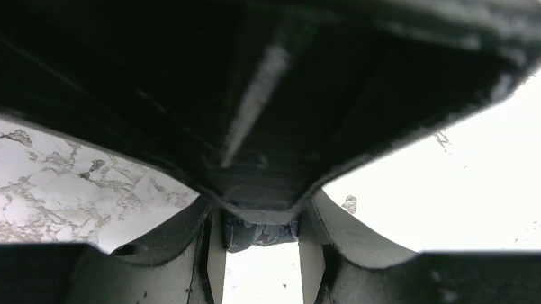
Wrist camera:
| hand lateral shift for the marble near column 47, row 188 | left: 0.094 meters |
